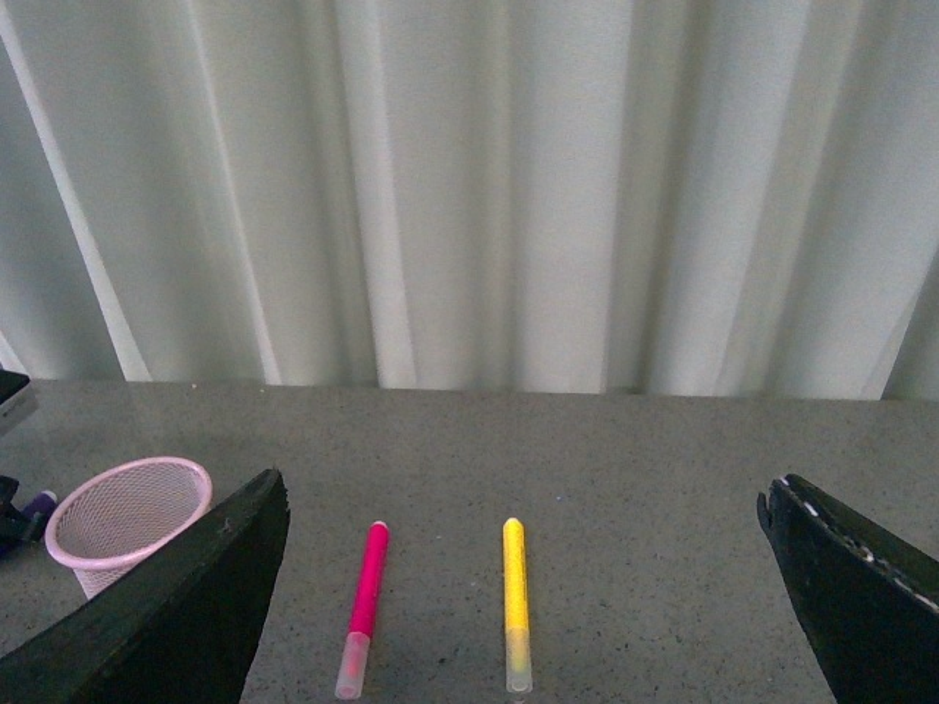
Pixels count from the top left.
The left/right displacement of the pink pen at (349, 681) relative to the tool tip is 8 centimetres to the left.
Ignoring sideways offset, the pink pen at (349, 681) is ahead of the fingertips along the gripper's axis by 13 centimetres.
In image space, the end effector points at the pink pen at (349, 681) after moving down.
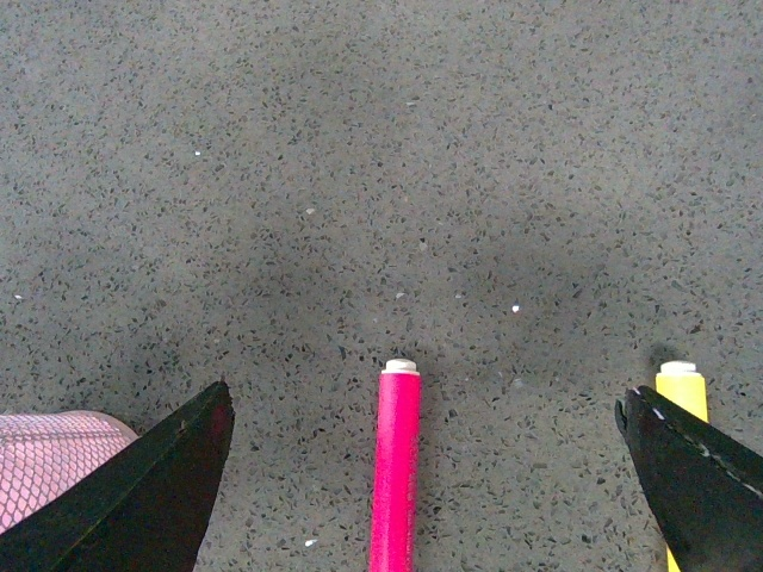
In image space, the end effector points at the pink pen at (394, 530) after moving down.
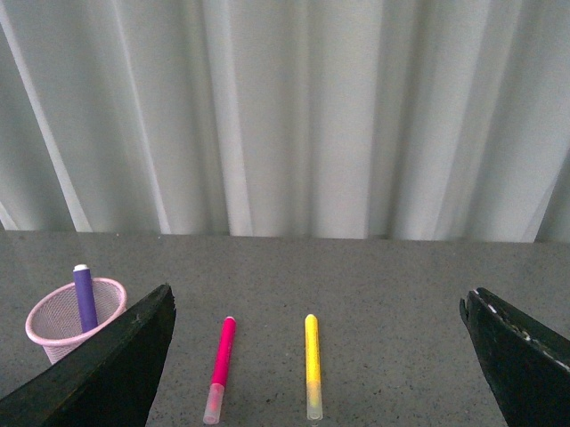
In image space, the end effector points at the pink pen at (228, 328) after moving down.
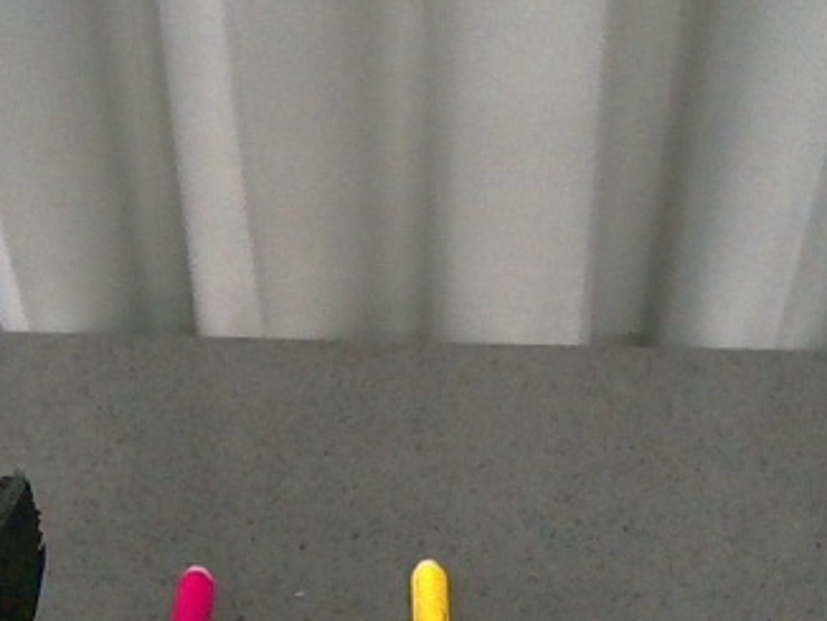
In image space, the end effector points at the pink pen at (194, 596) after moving down.
